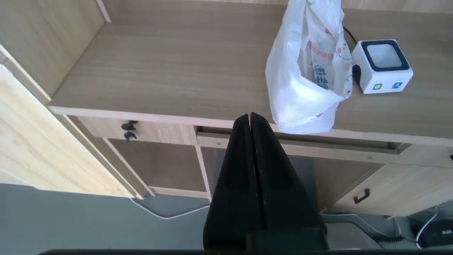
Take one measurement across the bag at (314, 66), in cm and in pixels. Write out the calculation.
True size ≈ 18.9 cm
Edge pixels: (266, 66), (351, 66)
Size in the image = 351 − 266 = 85 px
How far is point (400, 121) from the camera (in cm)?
48.4
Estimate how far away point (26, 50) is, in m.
0.446
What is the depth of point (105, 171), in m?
0.788
